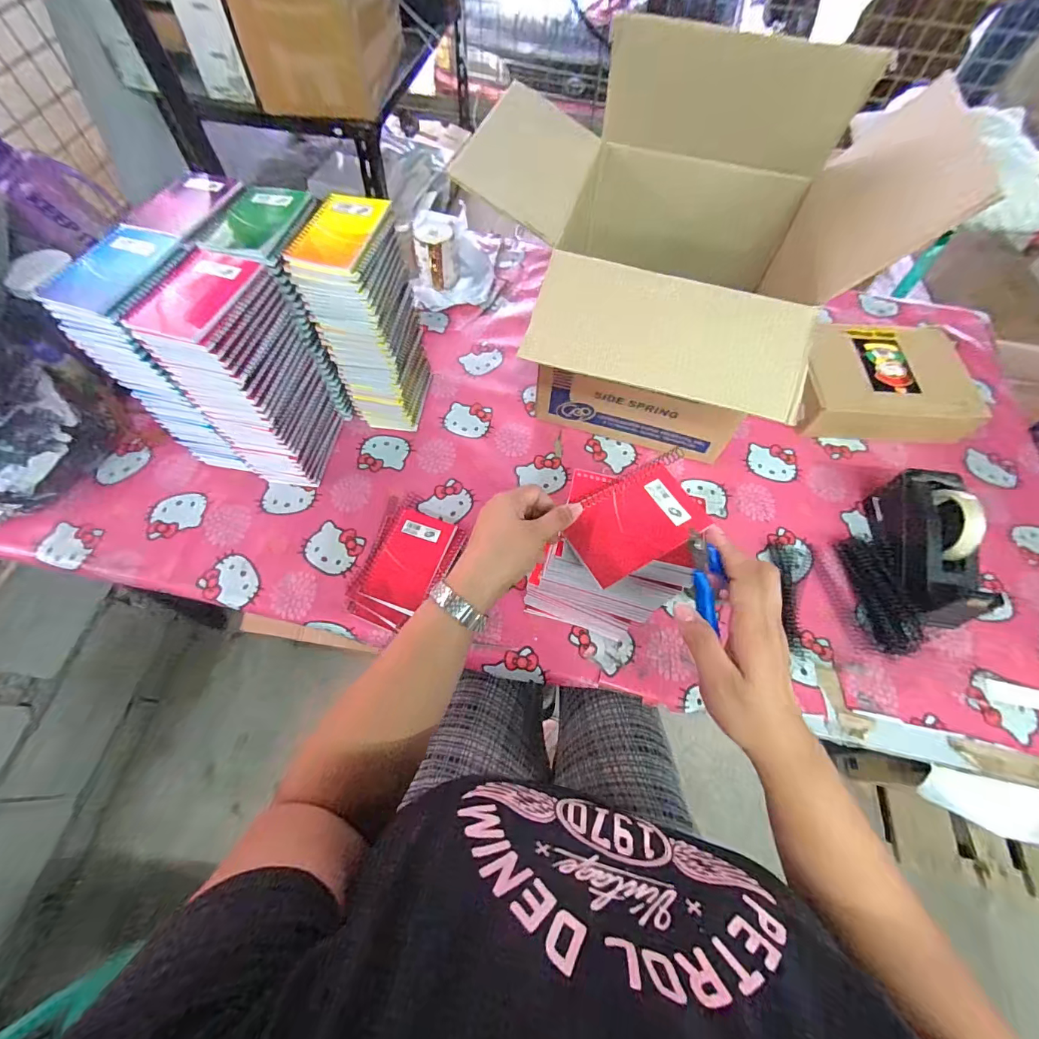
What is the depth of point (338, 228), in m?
0.528
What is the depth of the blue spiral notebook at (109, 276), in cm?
48.6
